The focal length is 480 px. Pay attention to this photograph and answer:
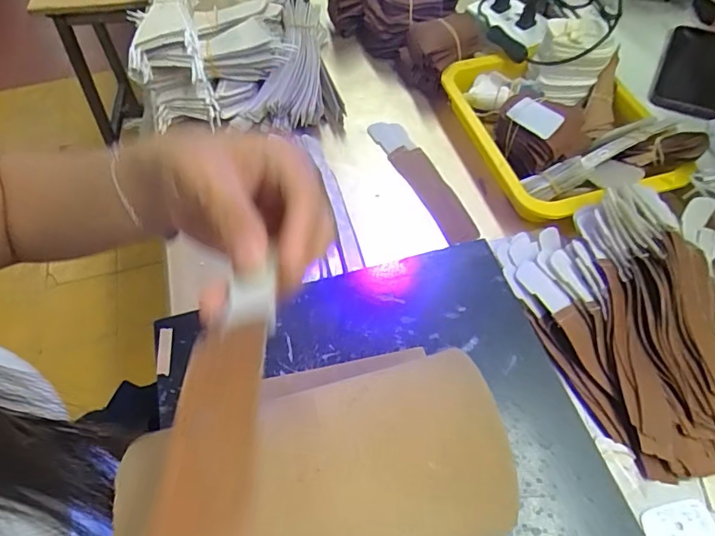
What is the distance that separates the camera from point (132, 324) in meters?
1.39

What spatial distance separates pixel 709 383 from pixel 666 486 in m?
0.09

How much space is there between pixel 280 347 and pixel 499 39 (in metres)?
0.47

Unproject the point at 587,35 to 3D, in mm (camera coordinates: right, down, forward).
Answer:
(259, -262, 548)

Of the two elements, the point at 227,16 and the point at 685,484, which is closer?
the point at 685,484

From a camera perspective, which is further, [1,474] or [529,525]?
[529,525]

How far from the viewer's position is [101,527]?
0.23 metres

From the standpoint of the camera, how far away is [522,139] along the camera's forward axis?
1.673ft

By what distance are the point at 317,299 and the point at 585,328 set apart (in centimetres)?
22.8

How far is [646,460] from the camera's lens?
14.58 inches

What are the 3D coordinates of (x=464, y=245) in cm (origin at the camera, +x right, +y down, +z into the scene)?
(9.8, -2.0, 44.1)

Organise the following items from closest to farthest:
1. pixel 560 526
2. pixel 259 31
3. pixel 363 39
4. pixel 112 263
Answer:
pixel 560 526, pixel 259 31, pixel 363 39, pixel 112 263

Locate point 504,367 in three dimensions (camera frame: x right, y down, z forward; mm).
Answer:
(115, 78, 373)

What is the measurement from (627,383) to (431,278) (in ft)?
0.58

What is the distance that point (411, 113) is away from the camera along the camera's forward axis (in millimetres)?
607

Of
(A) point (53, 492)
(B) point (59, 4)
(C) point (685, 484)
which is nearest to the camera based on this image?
(A) point (53, 492)

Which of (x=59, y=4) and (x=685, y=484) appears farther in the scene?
(x=59, y=4)

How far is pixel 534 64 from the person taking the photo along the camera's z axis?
577 millimetres

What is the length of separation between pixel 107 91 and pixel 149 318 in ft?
2.82

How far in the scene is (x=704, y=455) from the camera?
368mm

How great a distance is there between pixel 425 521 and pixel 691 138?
0.46 m

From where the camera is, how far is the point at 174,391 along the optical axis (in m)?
0.37

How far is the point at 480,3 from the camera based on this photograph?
66.5 centimetres
